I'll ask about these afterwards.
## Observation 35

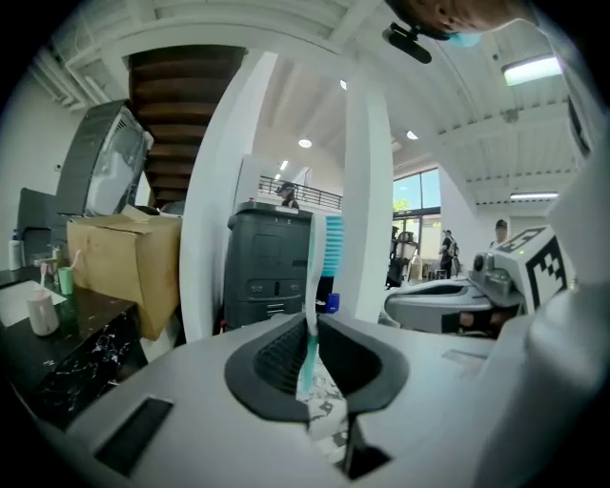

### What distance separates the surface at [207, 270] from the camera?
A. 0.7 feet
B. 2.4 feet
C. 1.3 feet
B.

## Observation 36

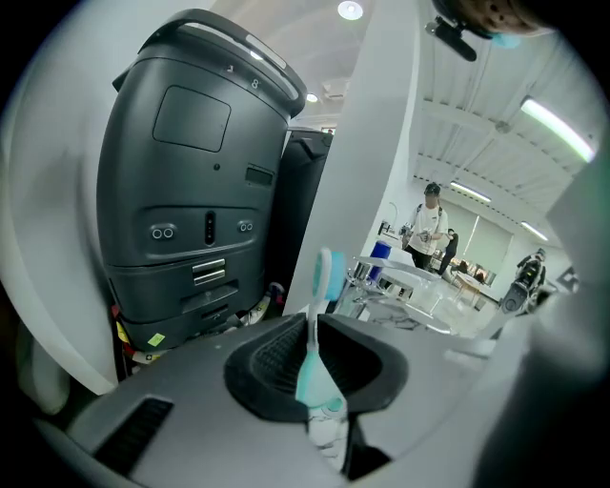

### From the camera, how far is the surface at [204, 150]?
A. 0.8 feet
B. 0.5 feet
A.

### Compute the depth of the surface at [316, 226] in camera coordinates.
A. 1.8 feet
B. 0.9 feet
A.

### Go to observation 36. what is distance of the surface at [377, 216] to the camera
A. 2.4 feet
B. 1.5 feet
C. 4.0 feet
B.

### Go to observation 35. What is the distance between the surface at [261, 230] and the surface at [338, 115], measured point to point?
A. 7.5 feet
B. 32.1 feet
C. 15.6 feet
C.

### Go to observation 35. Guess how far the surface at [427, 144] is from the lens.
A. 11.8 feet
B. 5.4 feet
A.

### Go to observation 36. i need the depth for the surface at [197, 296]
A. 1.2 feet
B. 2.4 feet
A.

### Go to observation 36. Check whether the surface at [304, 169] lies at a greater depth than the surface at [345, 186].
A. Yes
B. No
A.

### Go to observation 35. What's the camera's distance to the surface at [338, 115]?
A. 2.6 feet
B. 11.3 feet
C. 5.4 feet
B.

